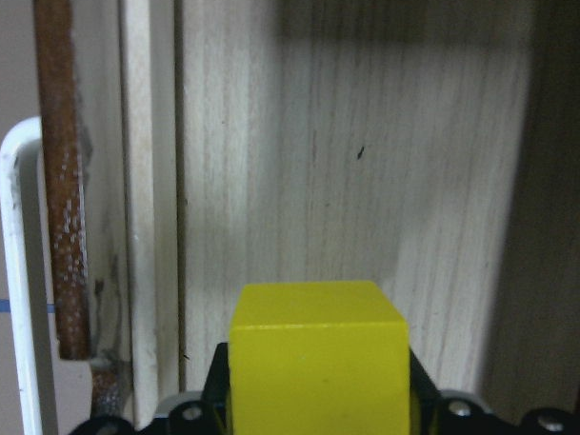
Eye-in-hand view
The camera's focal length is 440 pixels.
What lateral offset do the fingertips have to make up to be aligned with the handle at (13, 265) in cm? Digits only. Positive means left.
=> +10.4
Based on the hand-eye camera, up or down to aim at the handle at (13, 265)?
=> up
